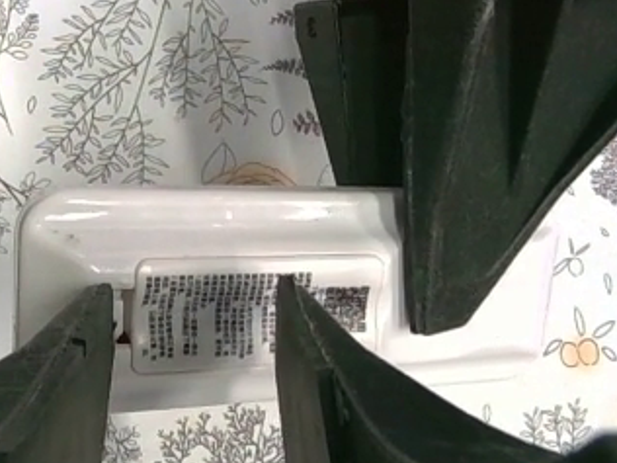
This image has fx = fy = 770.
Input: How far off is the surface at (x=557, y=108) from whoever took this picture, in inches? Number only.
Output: 6.7
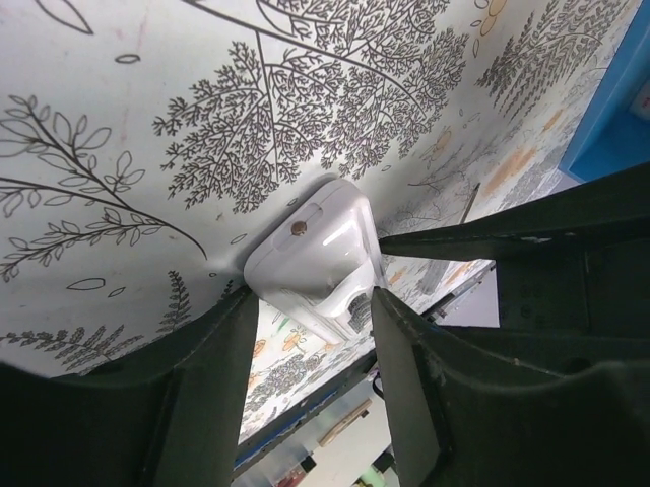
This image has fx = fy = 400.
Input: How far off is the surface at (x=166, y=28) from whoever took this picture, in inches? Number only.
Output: 2.6
